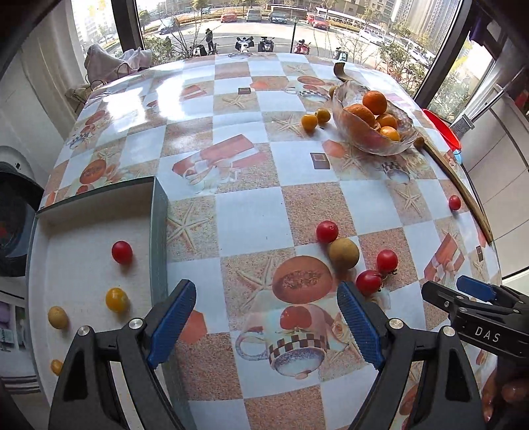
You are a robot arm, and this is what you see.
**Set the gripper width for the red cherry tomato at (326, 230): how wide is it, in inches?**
0.8 inches.

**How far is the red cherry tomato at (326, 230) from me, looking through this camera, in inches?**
6.7 inches.

